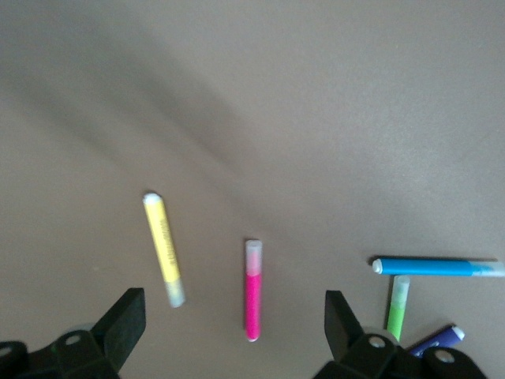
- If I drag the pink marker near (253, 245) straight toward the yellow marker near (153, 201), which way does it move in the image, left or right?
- left
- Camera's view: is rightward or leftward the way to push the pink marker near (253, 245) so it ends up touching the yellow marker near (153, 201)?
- leftward
